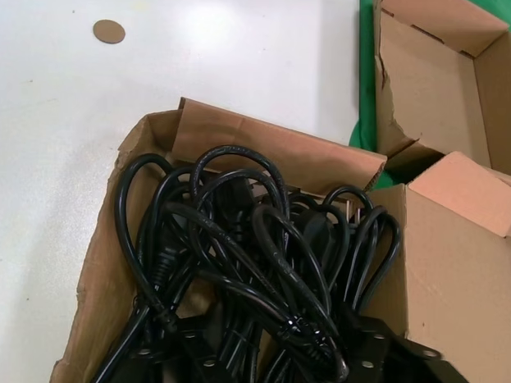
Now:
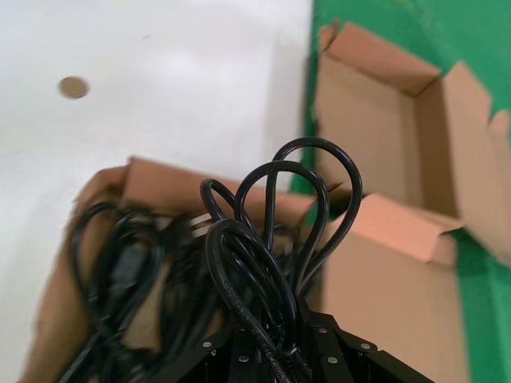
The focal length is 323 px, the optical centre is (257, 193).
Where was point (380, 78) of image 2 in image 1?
[438, 35]
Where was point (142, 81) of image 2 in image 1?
[183, 29]
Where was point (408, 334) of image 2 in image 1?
[490, 316]
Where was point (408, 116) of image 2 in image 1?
[468, 77]
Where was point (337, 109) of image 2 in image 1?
[394, 67]
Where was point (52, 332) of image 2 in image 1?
[97, 302]
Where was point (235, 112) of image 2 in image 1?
[285, 66]
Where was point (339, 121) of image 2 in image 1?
[397, 80]
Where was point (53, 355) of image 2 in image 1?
[99, 329]
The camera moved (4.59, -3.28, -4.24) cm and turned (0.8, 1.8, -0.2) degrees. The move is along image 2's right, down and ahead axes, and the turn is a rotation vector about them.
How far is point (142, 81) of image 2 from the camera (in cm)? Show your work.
Same point in image 1: (183, 29)
Lens distortion: small
Corrected for the turn = (183, 29) rotated by (-0.8, -1.8, 0.2) degrees = (173, 33)
Parallax in y = 33 − 81 = -48 px
Pixels from centre = 33 − 193 = -160 px
Depth = (focal length × move down − pixels from centre × move ahead) ÷ parallax = (323 × (-3.28) − (-160) × (-4.24)) ÷ (-48) = (-1059.44 − 678.4) ÷ (-48) = -1737.84 ÷ (-48) = 36.2 cm
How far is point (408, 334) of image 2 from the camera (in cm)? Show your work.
Same point in image 1: (490, 316)
Lens distortion: small
Corrected for the turn = (490, 316) rotated by (-0.8, -1.8, 0.2) degrees = (476, 319)
Parallax in x = 476 − 408 = 68 px
Pixels from centre = 476 − 257 = 219 px
Depth = (focal length × move right − pixels from centre × move ahead) ÷ parallax = (323 × 4.59 − 219 × (-4.24)) ÷ 68 = (1482.57 − (-928.56)) ÷ 68 = 2411.13 ÷ 68 = 35.5 cm
